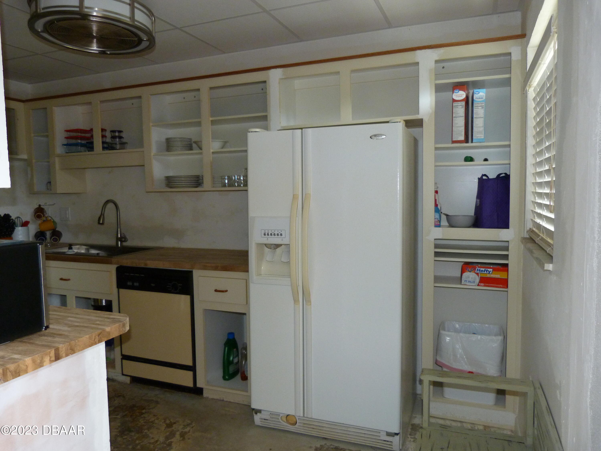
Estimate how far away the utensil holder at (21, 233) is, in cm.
361.5
